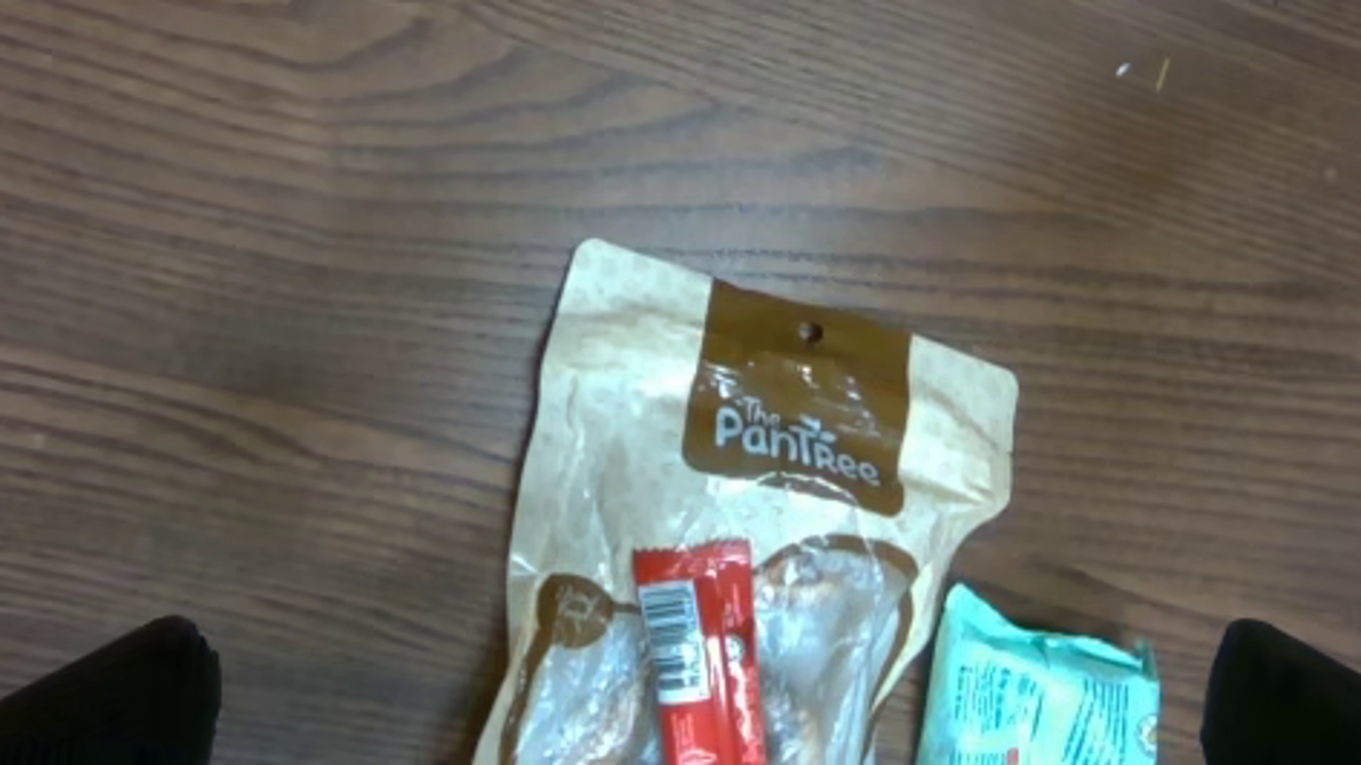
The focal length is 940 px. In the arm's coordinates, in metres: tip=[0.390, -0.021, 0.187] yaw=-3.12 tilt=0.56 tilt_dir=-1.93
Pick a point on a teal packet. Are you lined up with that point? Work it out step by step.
Teal packet: pixel (1037, 737)
Where the gripper would land: (554, 496)
Offset right in the picture ≈ 0.029 m
Offset up in the picture ≈ -0.003 m
Picture right, in the arm's axes = (cos(yaw), sin(yaw)) = (cos(-3.12), sin(-3.12)) = (-1.000, -0.022)
Picture up, in the arm's axes = (-sin(yaw), cos(yaw)) = (0.022, -1.000)
Move = offset right × picture right + offset up × picture up = 0.029 × (-1.000, -0.022) + (-0.003) × (0.022, -1.000) = (-0.029, 0.002) m
Target = tip + move = (0.390, -0.021) + (-0.029, 0.002) = (0.361, -0.019) m
Distance to move = √((-0.029)² + 0.002²) = 0.029 m
Lined up (within 0.02 m)? 0.029 ≥ 0.02, so no
